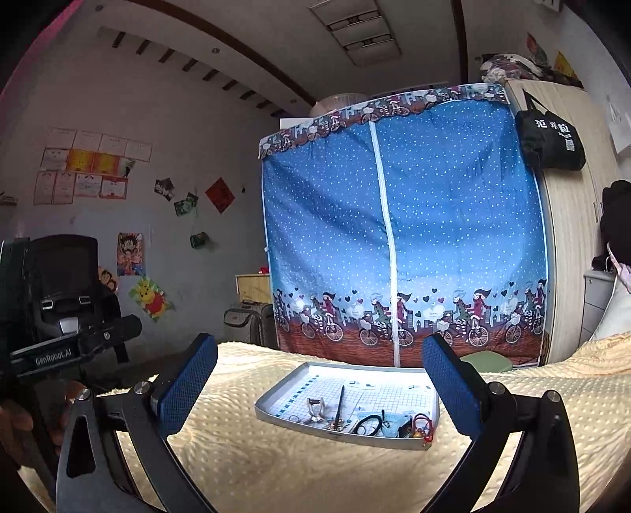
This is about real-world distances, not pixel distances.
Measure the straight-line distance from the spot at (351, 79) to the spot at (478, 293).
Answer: 346.4 cm.
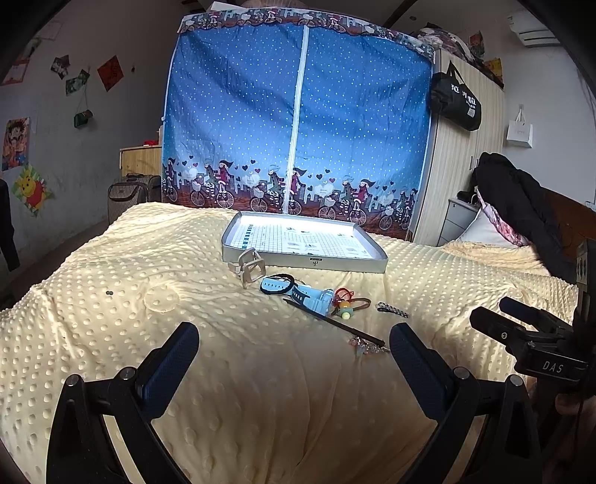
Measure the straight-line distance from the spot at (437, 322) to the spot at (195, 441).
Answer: 39.0 cm.
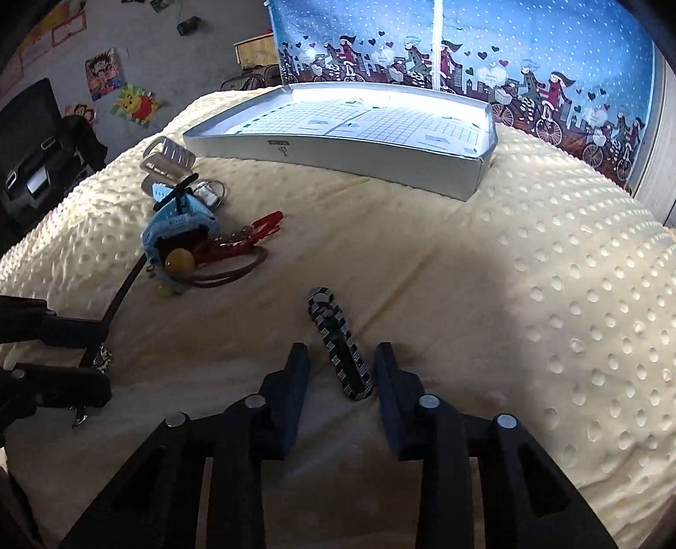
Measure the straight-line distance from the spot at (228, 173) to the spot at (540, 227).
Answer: 27.5 cm.
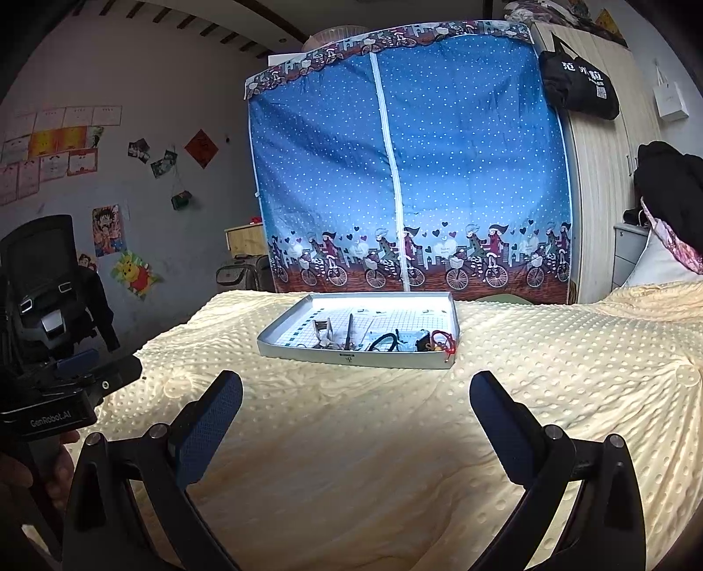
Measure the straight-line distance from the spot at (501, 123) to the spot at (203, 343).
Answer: 125.0 cm.
